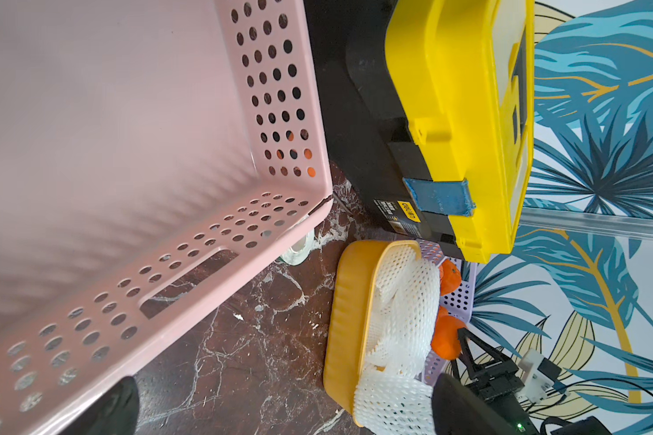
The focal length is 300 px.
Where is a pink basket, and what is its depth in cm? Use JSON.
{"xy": [92, 114], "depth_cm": 18.9}
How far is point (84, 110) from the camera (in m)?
0.185
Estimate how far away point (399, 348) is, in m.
0.378
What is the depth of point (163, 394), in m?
0.255
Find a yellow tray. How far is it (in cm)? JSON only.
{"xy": [363, 256], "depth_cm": 39.2}
